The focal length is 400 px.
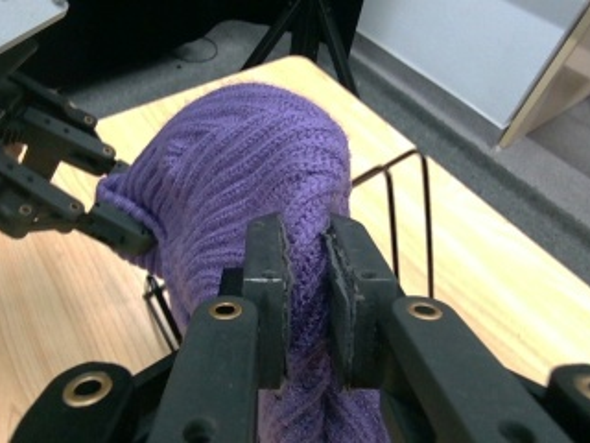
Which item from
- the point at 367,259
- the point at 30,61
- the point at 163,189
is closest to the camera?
the point at 367,259

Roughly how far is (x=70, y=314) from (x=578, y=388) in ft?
1.156

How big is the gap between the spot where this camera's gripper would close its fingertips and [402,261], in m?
0.296

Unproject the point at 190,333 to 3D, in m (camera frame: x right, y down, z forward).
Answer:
(-0.017, 0.018, 0.064)

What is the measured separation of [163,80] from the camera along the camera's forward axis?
1.493m

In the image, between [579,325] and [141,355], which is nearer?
[141,355]

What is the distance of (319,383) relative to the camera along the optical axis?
94 millimetres

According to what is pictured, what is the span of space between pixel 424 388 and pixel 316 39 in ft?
5.169

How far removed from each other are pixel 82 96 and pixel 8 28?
144.6 cm

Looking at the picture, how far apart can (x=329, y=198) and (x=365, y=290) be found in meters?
0.041

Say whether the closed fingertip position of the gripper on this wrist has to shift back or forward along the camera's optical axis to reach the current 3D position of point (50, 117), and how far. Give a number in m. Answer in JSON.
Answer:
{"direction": "forward", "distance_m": 0.096}

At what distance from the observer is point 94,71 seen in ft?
4.466

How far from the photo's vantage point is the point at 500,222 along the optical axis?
432 mm

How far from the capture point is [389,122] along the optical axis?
146.1 cm

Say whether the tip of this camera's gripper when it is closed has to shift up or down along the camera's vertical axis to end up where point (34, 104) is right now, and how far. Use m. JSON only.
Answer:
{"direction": "up", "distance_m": 0.073}

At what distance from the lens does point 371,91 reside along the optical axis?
156.7cm

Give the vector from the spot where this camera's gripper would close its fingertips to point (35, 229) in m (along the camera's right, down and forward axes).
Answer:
(-0.130, -0.004, 0.077)

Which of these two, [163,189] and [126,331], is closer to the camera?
[163,189]

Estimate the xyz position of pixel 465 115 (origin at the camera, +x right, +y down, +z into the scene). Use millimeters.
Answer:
(596, -372, 1444)

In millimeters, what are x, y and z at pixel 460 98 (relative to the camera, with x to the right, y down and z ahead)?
(578, -432, 1447)

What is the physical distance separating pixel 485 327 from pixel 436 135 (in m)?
1.187

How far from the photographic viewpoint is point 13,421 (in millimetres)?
270

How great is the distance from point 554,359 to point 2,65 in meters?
0.428

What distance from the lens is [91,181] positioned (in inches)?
16.07

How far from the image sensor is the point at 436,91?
58.91 inches

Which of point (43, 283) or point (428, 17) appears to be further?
point (428, 17)

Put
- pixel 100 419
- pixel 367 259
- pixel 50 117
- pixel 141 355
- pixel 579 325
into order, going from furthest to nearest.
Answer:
pixel 579 325 → pixel 141 355 → pixel 50 117 → pixel 367 259 → pixel 100 419
